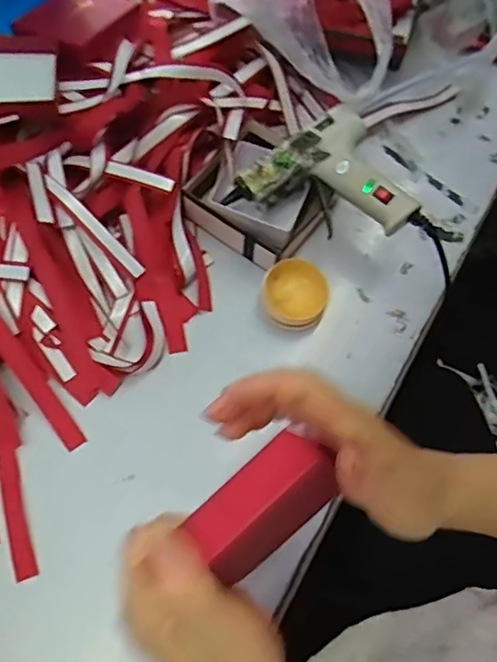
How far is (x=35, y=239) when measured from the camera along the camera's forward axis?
1.451 ft

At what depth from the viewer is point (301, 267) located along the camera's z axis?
1.491 ft

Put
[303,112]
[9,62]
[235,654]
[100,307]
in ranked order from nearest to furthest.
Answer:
[235,654] < [100,307] < [9,62] < [303,112]

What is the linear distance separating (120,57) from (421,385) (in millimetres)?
475

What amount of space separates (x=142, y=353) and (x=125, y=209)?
0.125m

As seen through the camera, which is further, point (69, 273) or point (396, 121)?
point (396, 121)

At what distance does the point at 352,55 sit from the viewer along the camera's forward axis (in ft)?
1.775

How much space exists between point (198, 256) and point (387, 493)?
28.1cm

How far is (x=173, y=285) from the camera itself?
47.0 centimetres

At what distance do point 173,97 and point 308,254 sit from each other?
0.187m

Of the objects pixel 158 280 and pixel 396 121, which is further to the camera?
pixel 396 121

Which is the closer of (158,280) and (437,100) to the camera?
(158,280)

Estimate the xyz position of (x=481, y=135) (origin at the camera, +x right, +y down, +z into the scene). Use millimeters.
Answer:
(224, -188, 545)

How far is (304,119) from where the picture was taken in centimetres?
55.9

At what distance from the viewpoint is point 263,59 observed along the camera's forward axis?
53.8cm

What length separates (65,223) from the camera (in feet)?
1.484

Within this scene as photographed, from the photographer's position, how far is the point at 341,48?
54.0 cm

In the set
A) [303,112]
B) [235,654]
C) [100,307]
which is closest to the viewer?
[235,654]

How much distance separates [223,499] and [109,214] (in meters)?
0.313

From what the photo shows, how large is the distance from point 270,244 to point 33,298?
0.194 meters

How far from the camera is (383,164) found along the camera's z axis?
53.6cm

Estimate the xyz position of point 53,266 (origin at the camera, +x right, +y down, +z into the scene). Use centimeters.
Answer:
(-15.4, -5.1, 44.5)

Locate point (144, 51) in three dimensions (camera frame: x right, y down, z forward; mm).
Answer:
(-98, -266, 541)
